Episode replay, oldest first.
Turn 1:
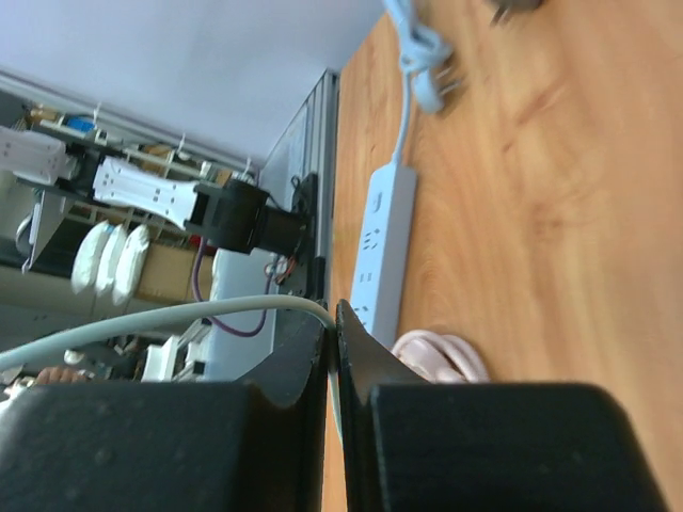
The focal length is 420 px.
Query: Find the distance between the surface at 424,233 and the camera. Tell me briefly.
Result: 35.4 centimetres or so.
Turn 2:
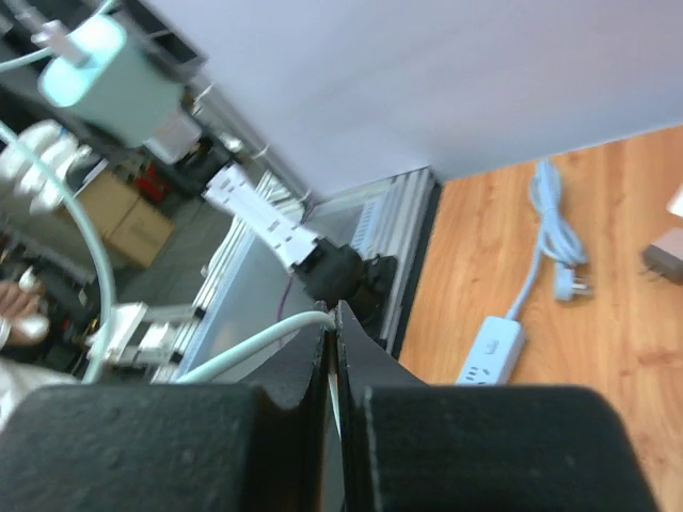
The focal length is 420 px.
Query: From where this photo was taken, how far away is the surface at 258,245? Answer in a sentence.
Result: Its depth is about 101.1 centimetres.
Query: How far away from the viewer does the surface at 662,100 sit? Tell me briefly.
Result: 55.4 centimetres or so.
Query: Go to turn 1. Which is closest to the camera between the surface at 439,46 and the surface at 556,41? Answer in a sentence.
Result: That's the surface at 556,41.
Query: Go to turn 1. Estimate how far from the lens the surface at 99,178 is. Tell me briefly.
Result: 55.8 centimetres, roughly.
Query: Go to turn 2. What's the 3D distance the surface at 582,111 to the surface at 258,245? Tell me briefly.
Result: Looks like 71.4 centimetres.
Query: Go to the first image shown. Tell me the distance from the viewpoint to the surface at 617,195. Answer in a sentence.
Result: It's about 21.6 centimetres away.
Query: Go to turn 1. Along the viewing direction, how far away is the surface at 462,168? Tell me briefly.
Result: Close to 33.1 centimetres.
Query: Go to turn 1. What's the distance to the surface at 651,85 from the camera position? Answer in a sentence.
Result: It's 21.5 centimetres away.
